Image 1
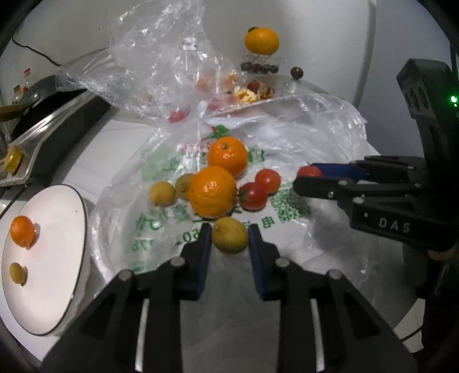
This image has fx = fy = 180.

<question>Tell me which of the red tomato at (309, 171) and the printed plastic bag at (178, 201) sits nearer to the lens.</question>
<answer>The red tomato</answer>
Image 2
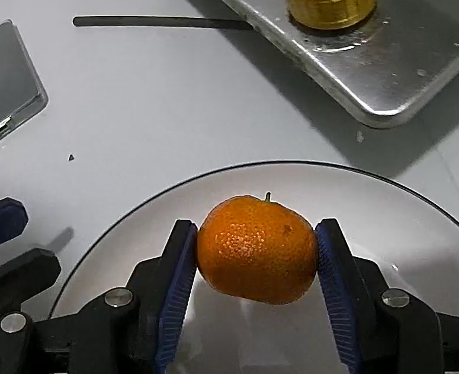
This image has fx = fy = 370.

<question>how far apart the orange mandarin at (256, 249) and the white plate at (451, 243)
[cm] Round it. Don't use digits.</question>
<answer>Eight centimetres</answer>
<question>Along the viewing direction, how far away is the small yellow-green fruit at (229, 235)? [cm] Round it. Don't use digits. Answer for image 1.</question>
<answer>Eleven centimetres</answer>
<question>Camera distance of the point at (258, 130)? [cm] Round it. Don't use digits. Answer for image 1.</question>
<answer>Twenty-one centimetres</answer>
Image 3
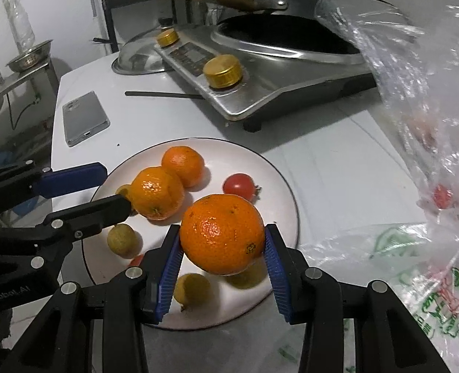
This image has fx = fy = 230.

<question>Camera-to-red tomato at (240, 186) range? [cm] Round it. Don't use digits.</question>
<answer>Nineteen centimetres</answer>
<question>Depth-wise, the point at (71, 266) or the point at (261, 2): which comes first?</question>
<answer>The point at (71, 266)</answer>
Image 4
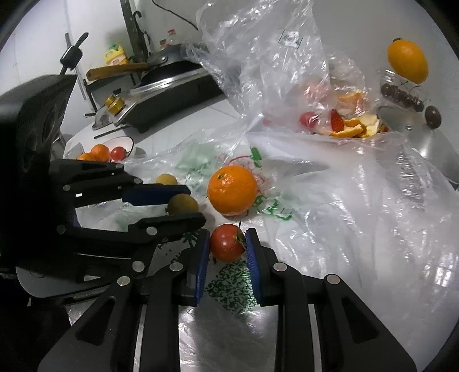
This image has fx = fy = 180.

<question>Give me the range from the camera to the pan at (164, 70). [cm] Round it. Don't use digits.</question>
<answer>Forty centimetres</answer>
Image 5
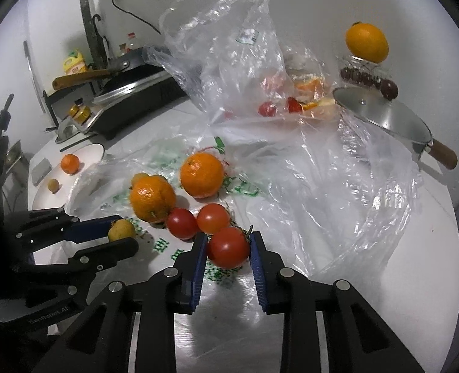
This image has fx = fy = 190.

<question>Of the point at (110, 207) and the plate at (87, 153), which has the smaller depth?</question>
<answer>The point at (110, 207)</answer>
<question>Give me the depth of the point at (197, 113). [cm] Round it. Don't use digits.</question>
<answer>Thirty-six centimetres</answer>
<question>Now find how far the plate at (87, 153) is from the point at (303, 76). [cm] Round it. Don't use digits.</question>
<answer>Forty-four centimetres</answer>
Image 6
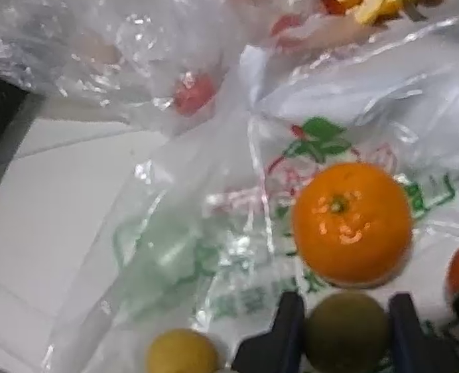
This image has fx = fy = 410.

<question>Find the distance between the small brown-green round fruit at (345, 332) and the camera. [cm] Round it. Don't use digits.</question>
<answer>Ten centimetres</answer>
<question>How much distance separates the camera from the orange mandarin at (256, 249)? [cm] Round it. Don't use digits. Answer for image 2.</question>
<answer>Eleven centimetres</answer>
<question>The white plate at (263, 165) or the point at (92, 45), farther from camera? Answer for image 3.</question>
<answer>The point at (92, 45)</answer>
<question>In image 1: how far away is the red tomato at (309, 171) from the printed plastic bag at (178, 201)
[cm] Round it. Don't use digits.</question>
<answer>Thirteen centimetres</answer>
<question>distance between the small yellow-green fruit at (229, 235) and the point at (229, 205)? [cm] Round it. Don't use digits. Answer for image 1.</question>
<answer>Four centimetres</answer>
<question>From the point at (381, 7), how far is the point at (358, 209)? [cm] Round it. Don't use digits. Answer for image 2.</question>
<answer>Eight centimetres</answer>
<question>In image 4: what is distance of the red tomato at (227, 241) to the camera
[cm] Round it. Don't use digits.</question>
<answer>Eleven centimetres</answer>
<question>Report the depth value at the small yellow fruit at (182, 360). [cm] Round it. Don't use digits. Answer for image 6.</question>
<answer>Thirteen centimetres</answer>
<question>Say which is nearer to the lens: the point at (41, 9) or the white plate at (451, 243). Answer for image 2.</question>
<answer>The white plate at (451, 243)</answer>
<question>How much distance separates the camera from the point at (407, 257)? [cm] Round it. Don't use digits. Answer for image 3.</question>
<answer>Fifteen centimetres</answer>
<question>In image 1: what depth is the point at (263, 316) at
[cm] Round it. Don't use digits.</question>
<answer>Ten centimetres</answer>
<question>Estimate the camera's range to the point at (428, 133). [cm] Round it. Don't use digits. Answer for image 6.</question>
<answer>Fifteen centimetres</answer>
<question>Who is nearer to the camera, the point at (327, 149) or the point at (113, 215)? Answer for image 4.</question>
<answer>The point at (327, 149)</answer>
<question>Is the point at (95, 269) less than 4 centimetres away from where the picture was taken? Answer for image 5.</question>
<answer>No</answer>
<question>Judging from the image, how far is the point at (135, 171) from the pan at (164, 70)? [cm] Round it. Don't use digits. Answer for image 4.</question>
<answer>Thirty-eight centimetres</answer>
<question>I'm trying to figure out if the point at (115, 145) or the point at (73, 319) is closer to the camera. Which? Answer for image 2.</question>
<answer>The point at (73, 319)</answer>
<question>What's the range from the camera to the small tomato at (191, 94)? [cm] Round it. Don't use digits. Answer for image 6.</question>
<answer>Twenty-five centimetres</answer>
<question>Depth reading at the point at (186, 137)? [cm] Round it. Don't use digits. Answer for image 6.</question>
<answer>Eighteen centimetres</answer>
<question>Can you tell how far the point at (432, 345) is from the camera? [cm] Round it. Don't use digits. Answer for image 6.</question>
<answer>Eight centimetres</answer>
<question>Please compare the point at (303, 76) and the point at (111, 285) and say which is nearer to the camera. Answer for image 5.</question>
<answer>The point at (111, 285)</answer>
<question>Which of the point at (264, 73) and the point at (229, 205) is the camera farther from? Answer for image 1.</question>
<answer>The point at (264, 73)</answer>
